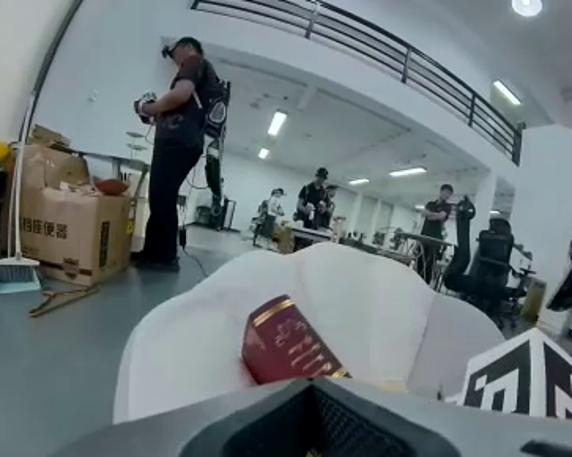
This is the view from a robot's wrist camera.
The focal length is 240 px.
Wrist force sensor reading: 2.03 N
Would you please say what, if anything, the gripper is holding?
The gripper doesn't appear to be holding anything.
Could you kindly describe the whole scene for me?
This is a wide-angle view of a bright indoor workspace with white walls, ceiling lights and a railed upper level. In front of the camera is a white, rounded surface with a dark red and gold item on it and a black-and-white patterned object to the right. Several people stand further back near tables, and a person wearing headgear and a backpack-like device stands on the left near a cardboard box and a broom.
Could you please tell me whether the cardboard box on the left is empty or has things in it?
It has things in it.
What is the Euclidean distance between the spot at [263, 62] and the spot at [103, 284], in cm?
299 cm
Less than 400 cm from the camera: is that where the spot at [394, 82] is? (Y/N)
Y
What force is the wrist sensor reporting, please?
2.03 N
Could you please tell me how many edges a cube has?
12 edges
